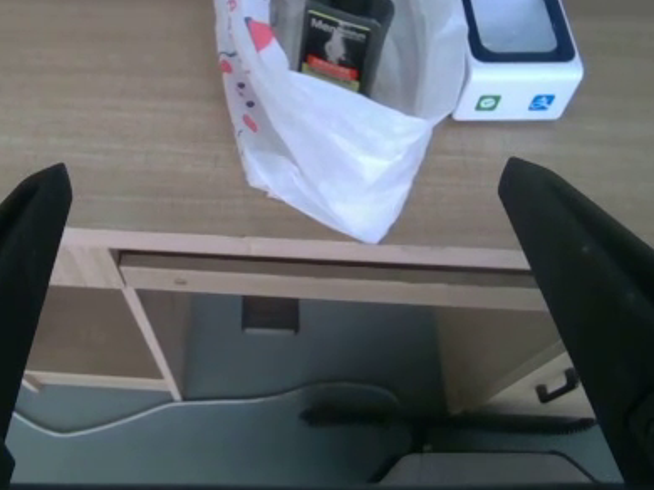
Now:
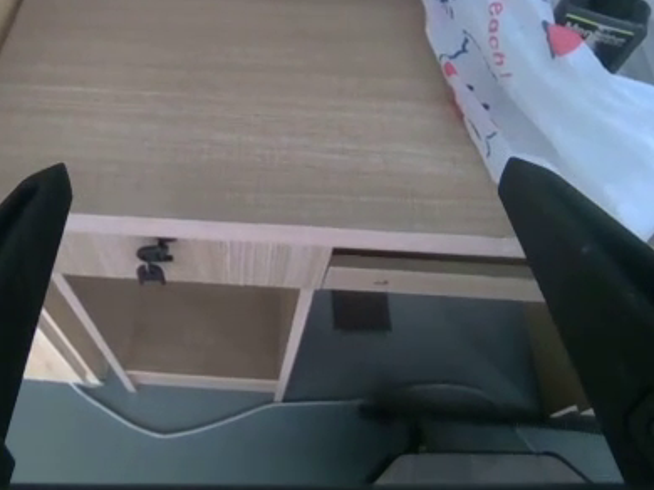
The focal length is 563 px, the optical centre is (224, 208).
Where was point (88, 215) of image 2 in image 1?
out of view
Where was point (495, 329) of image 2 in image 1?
[403, 328]
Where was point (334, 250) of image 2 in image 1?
[121, 250]
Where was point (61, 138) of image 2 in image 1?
out of view
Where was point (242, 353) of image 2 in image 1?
[134, 352]
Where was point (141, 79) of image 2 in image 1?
out of view
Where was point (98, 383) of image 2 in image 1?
hidden
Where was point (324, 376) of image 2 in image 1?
[227, 375]
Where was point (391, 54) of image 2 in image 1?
[185, 53]
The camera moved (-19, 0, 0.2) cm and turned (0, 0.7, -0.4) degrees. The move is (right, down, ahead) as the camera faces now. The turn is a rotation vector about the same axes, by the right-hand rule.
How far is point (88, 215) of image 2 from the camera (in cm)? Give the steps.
In image 1: out of view, so can't triangulate
Estimated depth ≈ 41.0 cm
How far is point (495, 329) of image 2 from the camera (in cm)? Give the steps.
In image 1: (403, 328)
Lens distortion: small
With the camera's turn undone = (403, 328) rotated by (0, -0.7, 0.4) degrees = (395, 329)
Shift in x = 395 - 495 = -100 px
Pixels from centre = 395 - 224 = 171 px
Depth = (focal length × move right - pixels from centre × move ahead) / shift = (563 × (-19) - 171 × 0.2) / (-100) = (-10697 - 34.2) / (-100) = -10731.2 / (-100) = 107.3 cm
